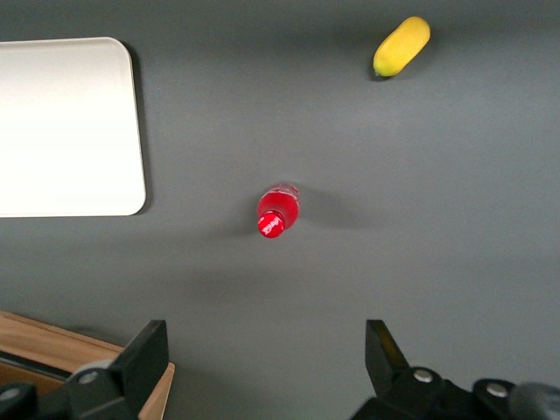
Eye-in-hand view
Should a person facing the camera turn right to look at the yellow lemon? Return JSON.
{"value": "no"}

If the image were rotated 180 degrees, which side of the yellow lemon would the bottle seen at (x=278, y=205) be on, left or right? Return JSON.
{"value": "right"}

